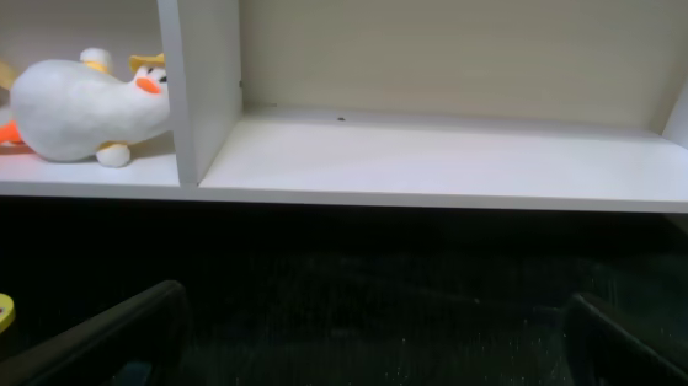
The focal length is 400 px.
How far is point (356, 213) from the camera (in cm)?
46.1
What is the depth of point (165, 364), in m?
0.087
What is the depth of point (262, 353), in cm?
28.6
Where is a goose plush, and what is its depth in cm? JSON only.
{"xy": [83, 113], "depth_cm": 28.7}
